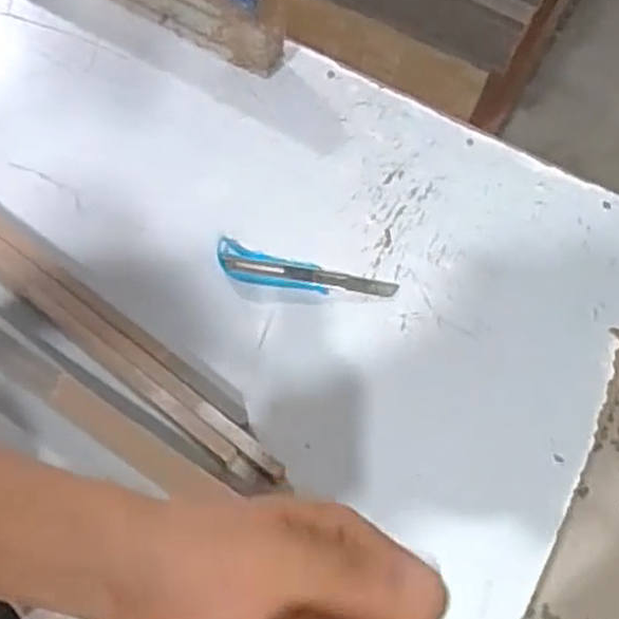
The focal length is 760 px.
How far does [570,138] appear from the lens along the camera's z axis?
2.013 metres

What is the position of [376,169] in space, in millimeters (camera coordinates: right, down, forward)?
(83, -175, 942)

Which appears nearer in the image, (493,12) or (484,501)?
(484,501)

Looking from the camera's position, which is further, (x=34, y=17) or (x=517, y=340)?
(x=34, y=17)

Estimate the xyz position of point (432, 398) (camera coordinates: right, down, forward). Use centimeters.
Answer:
(13.1, 9.4, 82.2)

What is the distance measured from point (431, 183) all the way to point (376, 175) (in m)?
0.068

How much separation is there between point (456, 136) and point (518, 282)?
0.709ft

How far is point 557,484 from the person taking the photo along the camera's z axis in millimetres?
773

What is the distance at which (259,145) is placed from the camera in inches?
37.37

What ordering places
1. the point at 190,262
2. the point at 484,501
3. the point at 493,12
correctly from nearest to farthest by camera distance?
the point at 484,501 → the point at 190,262 → the point at 493,12

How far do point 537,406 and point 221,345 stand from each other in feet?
1.129

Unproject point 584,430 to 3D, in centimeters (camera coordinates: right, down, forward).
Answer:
(28.5, 12.4, 80.0)

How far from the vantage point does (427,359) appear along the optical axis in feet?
2.754

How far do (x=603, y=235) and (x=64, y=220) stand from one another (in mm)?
644

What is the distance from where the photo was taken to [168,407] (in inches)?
29.77

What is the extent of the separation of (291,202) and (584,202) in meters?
0.359

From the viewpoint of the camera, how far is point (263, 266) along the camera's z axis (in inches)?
34.15

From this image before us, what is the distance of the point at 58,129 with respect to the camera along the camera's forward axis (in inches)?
36.79

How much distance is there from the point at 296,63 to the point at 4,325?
0.503 metres

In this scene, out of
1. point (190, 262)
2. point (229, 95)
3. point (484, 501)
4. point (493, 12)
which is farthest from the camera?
point (493, 12)

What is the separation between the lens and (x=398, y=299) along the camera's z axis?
0.867 m

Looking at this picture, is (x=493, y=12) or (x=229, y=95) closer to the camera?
(x=229, y=95)

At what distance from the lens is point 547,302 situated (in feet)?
2.845
